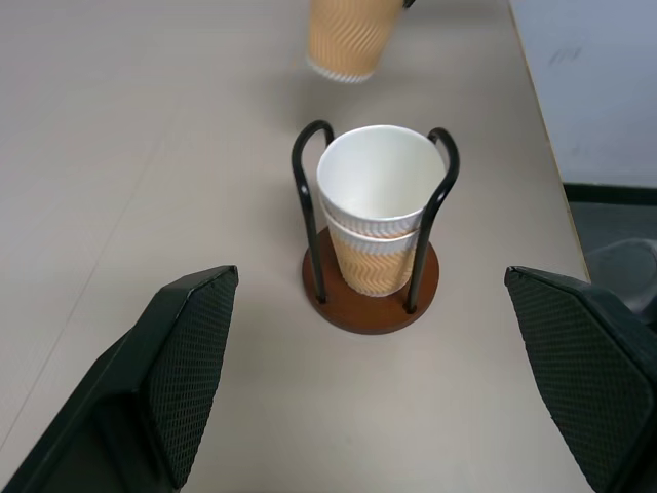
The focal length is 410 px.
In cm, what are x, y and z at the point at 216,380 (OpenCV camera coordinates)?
(-2.5, 2.9, 9.0)

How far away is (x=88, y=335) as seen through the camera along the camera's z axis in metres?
0.31

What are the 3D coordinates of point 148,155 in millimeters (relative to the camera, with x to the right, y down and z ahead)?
(-187, -96, 418)

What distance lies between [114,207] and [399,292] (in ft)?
0.91

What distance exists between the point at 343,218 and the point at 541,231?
197 millimetres

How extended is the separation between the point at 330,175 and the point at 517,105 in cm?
28.0

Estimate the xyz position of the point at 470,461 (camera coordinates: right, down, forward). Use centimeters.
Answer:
(8.7, 13.2, 24.7)

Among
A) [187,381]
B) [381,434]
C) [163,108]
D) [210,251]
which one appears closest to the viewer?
[187,381]

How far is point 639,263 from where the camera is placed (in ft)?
1.33

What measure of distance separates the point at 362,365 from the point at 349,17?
229 millimetres

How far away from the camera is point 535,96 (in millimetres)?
422

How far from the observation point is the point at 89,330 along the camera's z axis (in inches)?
12.36

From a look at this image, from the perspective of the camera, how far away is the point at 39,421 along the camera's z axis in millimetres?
278

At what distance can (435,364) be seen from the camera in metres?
0.28

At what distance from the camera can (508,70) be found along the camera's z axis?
1.463ft

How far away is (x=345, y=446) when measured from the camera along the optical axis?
0.26 m

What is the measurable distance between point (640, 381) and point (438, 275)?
9.71 inches

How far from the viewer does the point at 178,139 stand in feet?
1.41

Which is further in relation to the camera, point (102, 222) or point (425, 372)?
point (102, 222)

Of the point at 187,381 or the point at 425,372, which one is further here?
the point at 425,372

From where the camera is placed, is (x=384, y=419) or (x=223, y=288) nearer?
(x=223, y=288)

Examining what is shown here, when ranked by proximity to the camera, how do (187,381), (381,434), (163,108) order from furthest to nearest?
(163,108) → (381,434) → (187,381)

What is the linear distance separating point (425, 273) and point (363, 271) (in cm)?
6.7
